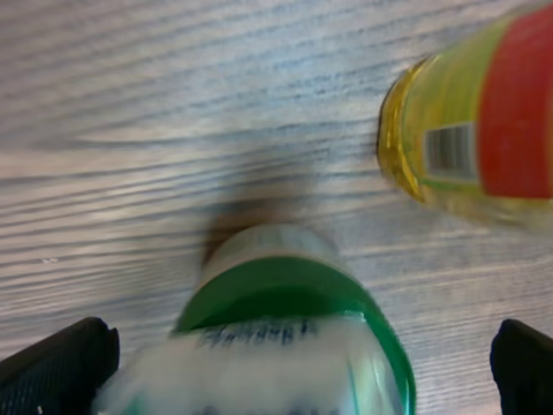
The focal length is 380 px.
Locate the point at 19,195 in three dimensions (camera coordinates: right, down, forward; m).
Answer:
(-0.111, -0.005, 0.164)

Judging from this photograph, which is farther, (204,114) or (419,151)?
(204,114)

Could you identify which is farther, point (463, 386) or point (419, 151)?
point (463, 386)

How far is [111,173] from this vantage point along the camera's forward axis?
0.16 m

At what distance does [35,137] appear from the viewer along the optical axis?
16.1cm

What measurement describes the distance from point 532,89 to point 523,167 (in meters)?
0.02

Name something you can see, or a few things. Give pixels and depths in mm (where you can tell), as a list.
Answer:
- dish-soap bottle [522, 104]: 75 mm
- green-and-white container [292, 334]

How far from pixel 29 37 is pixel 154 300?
0.12 metres

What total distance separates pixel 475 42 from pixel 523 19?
1.9cm

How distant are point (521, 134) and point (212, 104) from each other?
12.0 cm

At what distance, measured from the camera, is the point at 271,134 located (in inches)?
6.46

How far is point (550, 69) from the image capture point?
0.07m

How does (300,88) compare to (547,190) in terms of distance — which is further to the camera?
(300,88)

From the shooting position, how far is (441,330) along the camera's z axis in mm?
179

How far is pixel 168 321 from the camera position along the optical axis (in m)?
0.17

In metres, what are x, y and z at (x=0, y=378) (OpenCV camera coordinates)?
(-0.047, 0.029, 0.066)

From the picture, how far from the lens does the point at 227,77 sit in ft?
0.53

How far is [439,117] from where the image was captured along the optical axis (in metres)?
0.11
